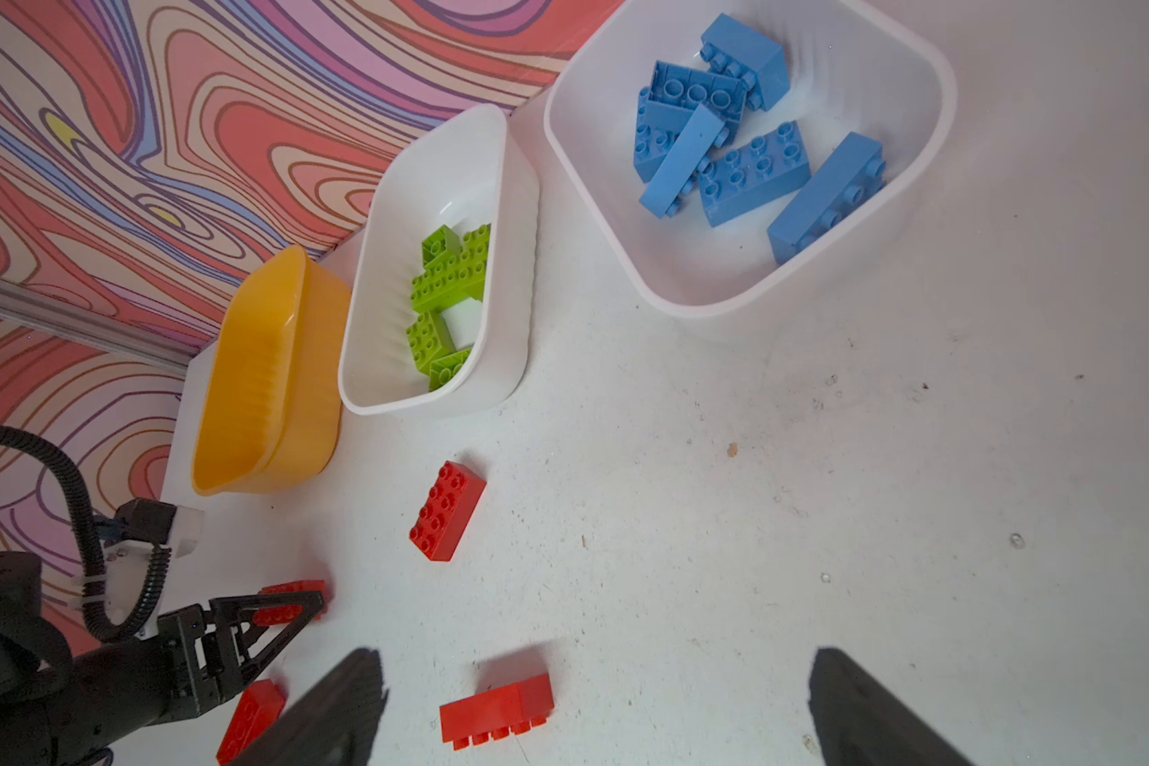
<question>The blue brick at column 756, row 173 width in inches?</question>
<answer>Approximately 1.4 inches.</answer>
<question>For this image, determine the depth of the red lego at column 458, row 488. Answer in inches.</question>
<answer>Approximately 13.6 inches.</answer>
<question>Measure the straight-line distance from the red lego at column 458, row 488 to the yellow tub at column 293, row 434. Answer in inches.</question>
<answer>Approximately 7.7 inches.</answer>
